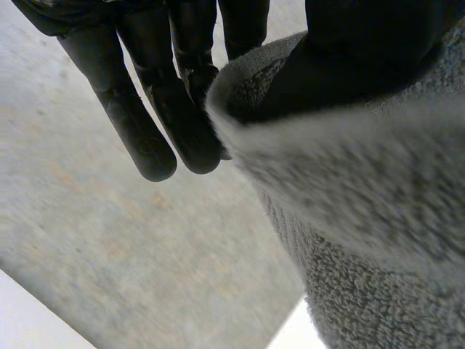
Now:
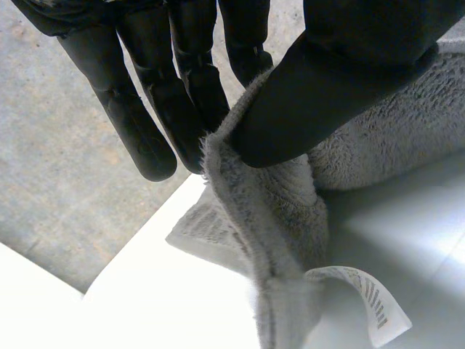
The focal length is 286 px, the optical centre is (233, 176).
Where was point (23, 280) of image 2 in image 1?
out of view
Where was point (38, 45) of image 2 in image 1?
[171, 208]
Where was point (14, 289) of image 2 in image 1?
out of view
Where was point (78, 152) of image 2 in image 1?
[201, 292]
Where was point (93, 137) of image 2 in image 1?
[212, 277]
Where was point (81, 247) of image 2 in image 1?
out of view
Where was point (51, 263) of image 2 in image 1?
out of view
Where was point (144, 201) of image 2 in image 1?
[257, 333]
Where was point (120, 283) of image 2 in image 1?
out of view
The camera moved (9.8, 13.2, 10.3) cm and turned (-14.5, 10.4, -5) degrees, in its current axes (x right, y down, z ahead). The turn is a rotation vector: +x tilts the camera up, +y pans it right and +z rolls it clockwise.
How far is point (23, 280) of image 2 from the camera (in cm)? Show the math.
Same point in image 1: out of view, so can't triangulate
Depth by eye: about 49.0 cm
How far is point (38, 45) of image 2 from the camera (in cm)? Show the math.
Same point in image 1: (171, 208)
Lens distortion: small
Without the rotation = (171, 208) rotated by (14.5, -10.4, 5) degrees = (113, 127)
Disparity in y = 127 - 45 = 82 px
Pixels from centre = 127 - 176 = -49 px
Depth = (focal length * move down - pixels from centre * move ahead) / disparity = (286 * 13.2 - (-49) * 10.3) / 82 = (3775.2 - (-504.7)) / 82 = 4279.9 / 82 = 52.2 cm
